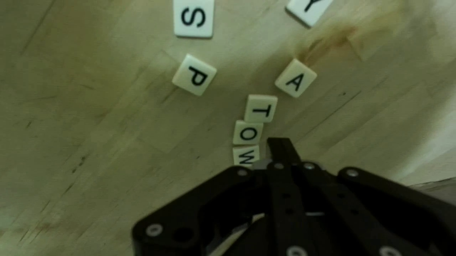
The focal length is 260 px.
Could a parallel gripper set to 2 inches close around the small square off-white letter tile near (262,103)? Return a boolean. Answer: true
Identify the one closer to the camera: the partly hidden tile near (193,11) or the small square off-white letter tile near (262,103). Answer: the partly hidden tile
